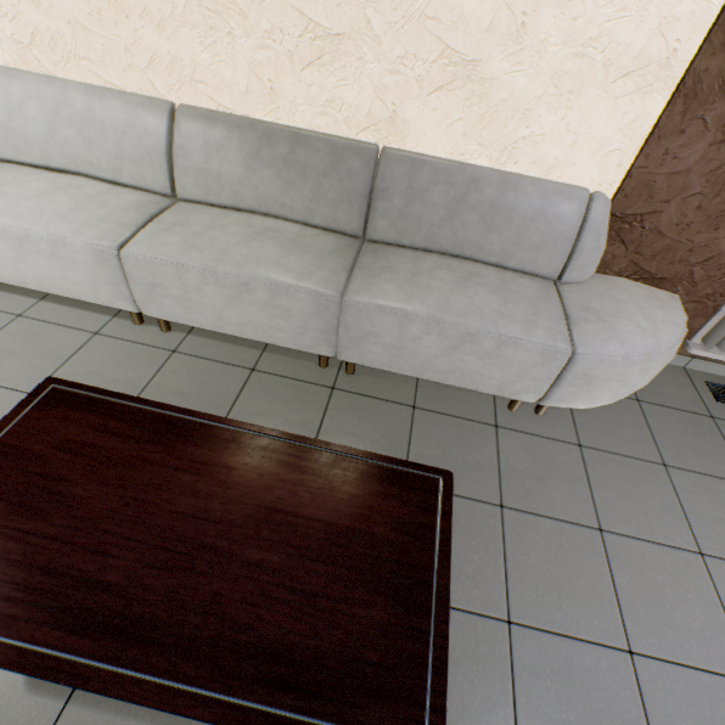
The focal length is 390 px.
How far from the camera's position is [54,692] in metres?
1.32

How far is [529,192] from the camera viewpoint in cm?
214

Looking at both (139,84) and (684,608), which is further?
(139,84)

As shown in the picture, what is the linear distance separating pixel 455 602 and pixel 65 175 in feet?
10.6

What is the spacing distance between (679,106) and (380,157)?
1.50m

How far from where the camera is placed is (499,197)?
2.16 metres

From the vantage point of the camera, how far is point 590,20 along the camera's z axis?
68.7 inches

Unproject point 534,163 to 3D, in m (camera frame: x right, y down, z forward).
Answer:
(0.99, -1.14, 2.19)

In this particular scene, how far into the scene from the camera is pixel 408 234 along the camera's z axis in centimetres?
232

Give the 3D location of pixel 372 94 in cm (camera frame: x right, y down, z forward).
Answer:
(6, -148, 212)

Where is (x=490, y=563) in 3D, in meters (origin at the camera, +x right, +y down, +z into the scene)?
(0.58, 0.91, 1.76)

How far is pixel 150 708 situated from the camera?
1319 mm

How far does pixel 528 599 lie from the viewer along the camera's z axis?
5.51 feet

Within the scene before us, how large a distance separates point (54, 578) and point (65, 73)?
283 centimetres

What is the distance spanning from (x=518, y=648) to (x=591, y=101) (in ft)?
8.41

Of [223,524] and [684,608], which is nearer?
[223,524]

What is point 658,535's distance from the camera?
6.40 feet

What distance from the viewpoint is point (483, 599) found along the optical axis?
1660 millimetres

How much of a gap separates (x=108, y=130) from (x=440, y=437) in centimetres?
264

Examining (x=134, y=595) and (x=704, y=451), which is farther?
(x=704, y=451)

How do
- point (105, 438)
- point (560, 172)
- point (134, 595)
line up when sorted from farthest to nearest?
point (560, 172)
point (105, 438)
point (134, 595)

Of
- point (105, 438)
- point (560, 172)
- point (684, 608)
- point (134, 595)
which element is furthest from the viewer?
point (560, 172)

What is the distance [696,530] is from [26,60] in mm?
4630
